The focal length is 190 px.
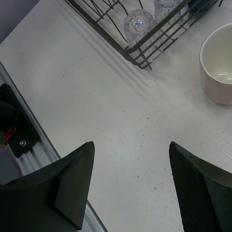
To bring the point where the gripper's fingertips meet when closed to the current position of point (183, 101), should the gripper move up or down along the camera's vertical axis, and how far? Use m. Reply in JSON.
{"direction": "up", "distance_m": 0.046}

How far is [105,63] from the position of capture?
411 millimetres

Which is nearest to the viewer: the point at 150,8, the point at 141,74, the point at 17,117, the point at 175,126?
the point at 175,126

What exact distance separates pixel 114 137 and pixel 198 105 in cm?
16.2

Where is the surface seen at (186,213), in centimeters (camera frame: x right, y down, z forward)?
(3.9, 5.5, 10.2)

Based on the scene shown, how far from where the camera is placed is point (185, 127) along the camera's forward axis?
0.313m

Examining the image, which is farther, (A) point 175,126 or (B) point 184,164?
(A) point 175,126

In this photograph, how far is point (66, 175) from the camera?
90 millimetres

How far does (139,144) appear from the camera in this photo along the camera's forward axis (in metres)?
0.339

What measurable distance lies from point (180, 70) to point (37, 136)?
0.328m

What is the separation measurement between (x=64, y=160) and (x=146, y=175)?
9.59 inches

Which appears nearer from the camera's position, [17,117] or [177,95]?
[177,95]

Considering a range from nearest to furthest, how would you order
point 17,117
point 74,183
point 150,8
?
point 74,183 < point 150,8 < point 17,117

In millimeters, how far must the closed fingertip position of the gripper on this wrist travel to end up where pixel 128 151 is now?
201

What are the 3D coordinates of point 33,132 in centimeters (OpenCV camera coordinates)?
(-17.9, 3.5, 42.8)

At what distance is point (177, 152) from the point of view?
0.123m

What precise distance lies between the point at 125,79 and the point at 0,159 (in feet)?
1.124

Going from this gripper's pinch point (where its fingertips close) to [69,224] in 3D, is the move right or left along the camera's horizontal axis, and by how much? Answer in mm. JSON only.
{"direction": "left", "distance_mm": 34}

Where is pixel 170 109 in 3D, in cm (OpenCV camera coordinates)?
(9.6, -1.2, 33.1)

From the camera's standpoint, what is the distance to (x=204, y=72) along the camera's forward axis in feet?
0.713

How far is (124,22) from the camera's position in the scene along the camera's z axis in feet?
0.993

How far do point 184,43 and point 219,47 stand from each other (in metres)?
0.123

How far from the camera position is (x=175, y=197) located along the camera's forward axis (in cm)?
29.4

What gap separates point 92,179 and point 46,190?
11.97 inches

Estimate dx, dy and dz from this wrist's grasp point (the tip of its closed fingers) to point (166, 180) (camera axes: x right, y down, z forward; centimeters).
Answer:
(7.1, 8.7, 15.7)

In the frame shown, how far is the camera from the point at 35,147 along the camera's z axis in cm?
42.8

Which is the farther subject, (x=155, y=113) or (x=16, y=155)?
(x=16, y=155)
